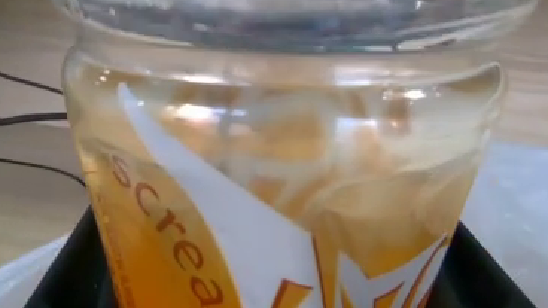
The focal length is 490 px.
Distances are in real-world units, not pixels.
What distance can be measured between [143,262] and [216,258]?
0.012 meters

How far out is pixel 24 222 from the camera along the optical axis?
1.034 ft

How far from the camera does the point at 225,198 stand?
6.3 cm

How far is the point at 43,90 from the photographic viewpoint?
0.451 meters

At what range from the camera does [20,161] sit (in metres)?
0.388

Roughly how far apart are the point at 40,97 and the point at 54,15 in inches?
3.15

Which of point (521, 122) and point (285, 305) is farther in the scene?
point (521, 122)

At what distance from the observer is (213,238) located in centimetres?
6.5

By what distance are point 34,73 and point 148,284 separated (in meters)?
0.440

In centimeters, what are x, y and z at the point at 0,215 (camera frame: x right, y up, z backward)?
(-19.0, -4.2, -32.1)

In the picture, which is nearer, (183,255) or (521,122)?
(183,255)

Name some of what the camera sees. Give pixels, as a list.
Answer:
- bottle [288,213]

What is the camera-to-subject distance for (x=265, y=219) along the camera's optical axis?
0.064 meters

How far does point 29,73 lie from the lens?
0.448m

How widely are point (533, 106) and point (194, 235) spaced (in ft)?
1.251

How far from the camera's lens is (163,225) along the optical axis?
0.217ft

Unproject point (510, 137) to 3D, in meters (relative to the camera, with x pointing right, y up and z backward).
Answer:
(0.182, 0.012, -0.399)
